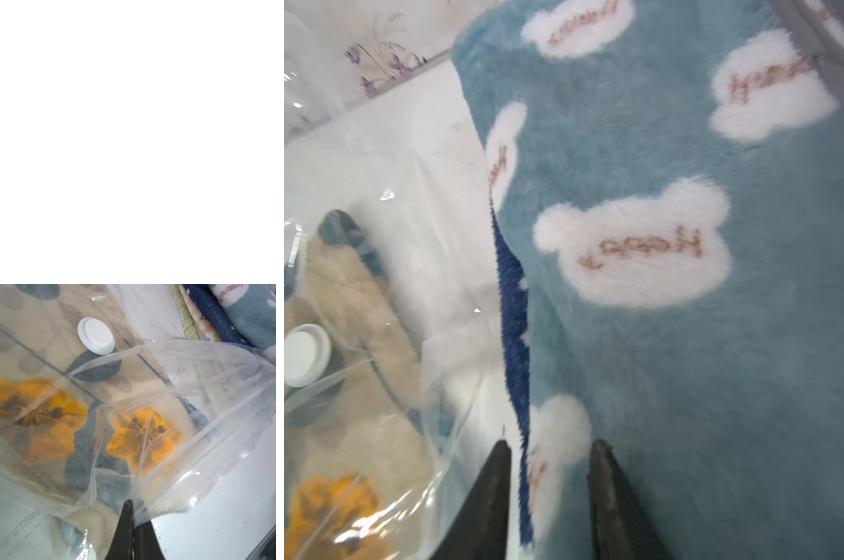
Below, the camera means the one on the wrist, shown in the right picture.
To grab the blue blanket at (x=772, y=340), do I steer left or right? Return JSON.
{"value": "right"}
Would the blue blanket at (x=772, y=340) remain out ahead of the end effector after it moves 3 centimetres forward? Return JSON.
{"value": false}
